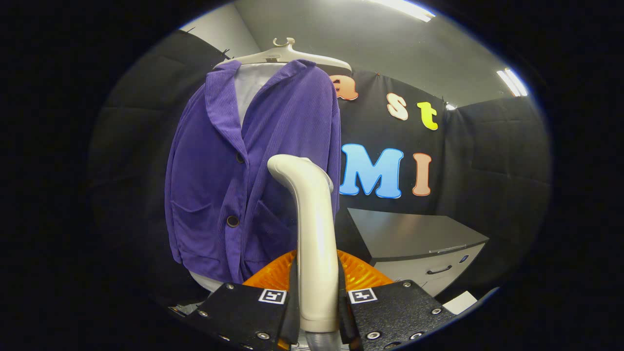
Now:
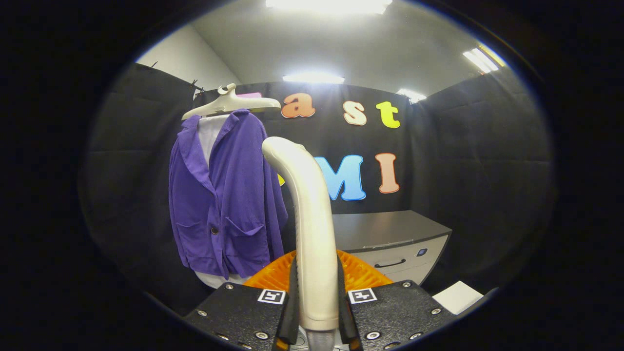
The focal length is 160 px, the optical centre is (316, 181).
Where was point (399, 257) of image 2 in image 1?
[447, 263]
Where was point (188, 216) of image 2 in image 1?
[192, 193]
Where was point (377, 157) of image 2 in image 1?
[415, 156]
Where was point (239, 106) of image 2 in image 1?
[299, 57]
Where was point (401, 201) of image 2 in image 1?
[430, 206]
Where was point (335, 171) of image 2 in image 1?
[373, 163]
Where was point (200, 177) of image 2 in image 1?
[226, 130]
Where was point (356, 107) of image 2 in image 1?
[398, 101]
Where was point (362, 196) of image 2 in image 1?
[398, 194]
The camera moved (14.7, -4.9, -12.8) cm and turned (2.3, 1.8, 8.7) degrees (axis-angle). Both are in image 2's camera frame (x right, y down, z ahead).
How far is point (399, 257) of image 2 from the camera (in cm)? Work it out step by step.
In image 1: (447, 263)
Lens distortion: too large to triangulate
Depth by eye ≈ 39.7 cm
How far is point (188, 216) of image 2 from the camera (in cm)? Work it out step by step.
In image 1: (192, 193)
Lens distortion: too large to triangulate
Depth by eye ≈ 36.7 cm
